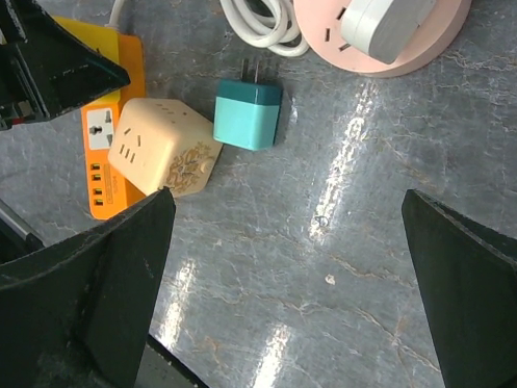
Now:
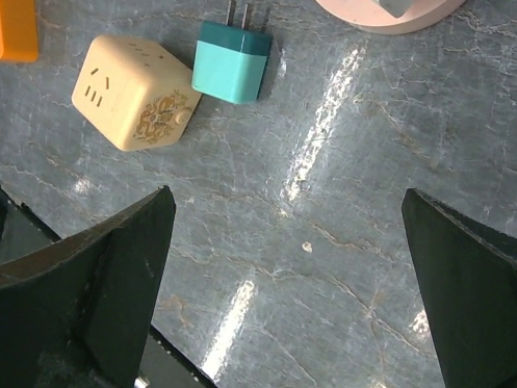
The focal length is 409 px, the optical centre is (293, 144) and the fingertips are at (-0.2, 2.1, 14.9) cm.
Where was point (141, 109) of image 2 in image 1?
[170, 162]
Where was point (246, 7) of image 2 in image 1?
[257, 64]
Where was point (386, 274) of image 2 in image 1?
[407, 300]
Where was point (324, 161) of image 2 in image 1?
[338, 197]
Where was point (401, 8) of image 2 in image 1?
[391, 56]
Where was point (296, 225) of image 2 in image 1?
[318, 259]
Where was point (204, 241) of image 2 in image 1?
[233, 281]
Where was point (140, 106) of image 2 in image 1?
[169, 159]
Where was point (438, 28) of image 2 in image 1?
[430, 68]
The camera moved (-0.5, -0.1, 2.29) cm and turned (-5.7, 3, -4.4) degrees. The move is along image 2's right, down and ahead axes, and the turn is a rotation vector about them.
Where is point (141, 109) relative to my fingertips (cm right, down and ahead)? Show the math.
Match in image 1: (170, 162)
Lens distortion: small
Corrected for the turn = (170, 162) rotated by (5.7, -3, 4.4) degrees = (147, 111)
Shift in x = 147 - 141 = 6 px, too small to triangulate
Depth ≈ 24.8 cm
Right of the camera = (x - centre x) * depth / focal length = (141 - 293) * 24.8 / 409 = -9.2 cm
Down from the camera = (y - centre y) * depth / focal length = (109 - 144) * 24.8 / 409 = -2.1 cm
From the fingertips = (right, down, depth) - fingertips = (-9.2, -2.1, 24.8) - (-0.2, 2.1, 14.9) = (-9.0, -4.2, 9.9) cm
Is that point where the fingertips would close? no
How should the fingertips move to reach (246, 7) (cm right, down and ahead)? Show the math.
Match in image 1: (257, 64)
Lens distortion: small
Corrected for the turn = (257, 64) rotated by (5.7, -3, 4.4) degrees = (242, 17)
Shift in y = 17 - 7 = 10 px
Pixels from centre = 17 - 144 = -127 px
Depth = (focal length * move down - pixels from centre * move ahead) / shift = (409 * (-0.1) - (-127) * 2.29) / 10 = (-40.9 - (-290.83)) / 10 = 249.93 / 10 = 25.0 cm
Right of the camera = (x - centre x) * depth / focal length = (246 - 293) * 25.0 / 409 = -2.9 cm
Down from the camera = (y - centre y) * depth / focal length = (7 - 144) * 25.0 / 409 = -8.4 cm
From the fingertips = (right, down, depth) - fingertips = (-2.9, -8.4, 25.0) - (-0.2, 2.1, 14.9) = (-2.7, -10.5, 10.1) cm
Is that point where the fingertips would close? no
